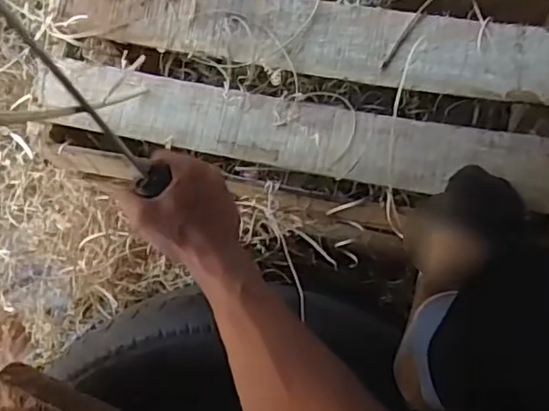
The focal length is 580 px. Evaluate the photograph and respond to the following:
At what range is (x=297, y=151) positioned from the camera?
637mm

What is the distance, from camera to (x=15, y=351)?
0.853 metres

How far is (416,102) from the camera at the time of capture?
0.910 meters

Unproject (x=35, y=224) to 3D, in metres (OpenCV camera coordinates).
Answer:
(-0.347, 0.028, 0.820)

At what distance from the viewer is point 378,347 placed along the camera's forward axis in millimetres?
595

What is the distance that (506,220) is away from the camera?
23.07 inches

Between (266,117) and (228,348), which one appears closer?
(228,348)

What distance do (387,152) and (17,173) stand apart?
1.871 feet

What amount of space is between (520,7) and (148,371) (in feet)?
2.159

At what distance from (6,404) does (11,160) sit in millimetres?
434

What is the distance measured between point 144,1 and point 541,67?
43.7 cm

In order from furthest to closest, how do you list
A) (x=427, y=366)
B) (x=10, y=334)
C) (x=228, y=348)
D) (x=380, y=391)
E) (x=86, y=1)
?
(x=10, y=334) → (x=86, y=1) → (x=380, y=391) → (x=427, y=366) → (x=228, y=348)

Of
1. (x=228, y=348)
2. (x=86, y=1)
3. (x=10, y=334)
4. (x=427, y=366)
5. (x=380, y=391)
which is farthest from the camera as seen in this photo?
(x=10, y=334)

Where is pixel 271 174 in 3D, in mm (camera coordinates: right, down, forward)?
(-7, -50, 913)

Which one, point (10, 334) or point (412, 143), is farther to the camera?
point (10, 334)

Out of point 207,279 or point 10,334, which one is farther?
point 10,334

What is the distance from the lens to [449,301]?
1.689 ft

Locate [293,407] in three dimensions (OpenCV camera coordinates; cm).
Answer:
(1.0, 12.1, 36.5)

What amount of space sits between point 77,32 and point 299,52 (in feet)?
0.854

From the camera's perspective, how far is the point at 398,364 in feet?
1.907

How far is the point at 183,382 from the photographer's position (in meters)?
0.645

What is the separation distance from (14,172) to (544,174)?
71.7 centimetres

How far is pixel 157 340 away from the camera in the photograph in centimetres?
60.0
